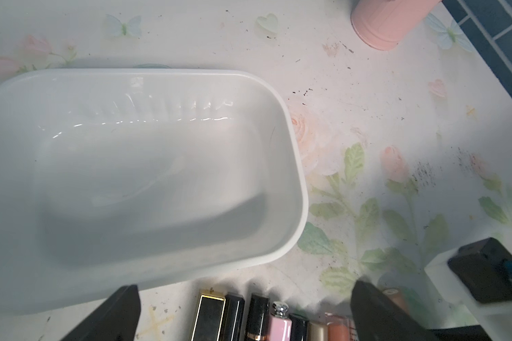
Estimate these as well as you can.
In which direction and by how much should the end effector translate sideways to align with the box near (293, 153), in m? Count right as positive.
0.044
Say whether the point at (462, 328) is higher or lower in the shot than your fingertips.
lower
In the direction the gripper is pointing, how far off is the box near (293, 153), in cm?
12.6
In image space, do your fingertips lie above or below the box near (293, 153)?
below
